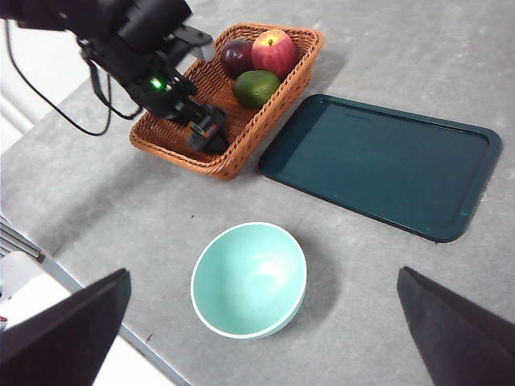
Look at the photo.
The length of the dark teal rectangular tray at <379, 164> is about 26.7 centimetres.
The actual distance between the dark purple fruit at <237, 57> and the dark grey mottled desk at <385, 48> is close to 23.5 centimetres.
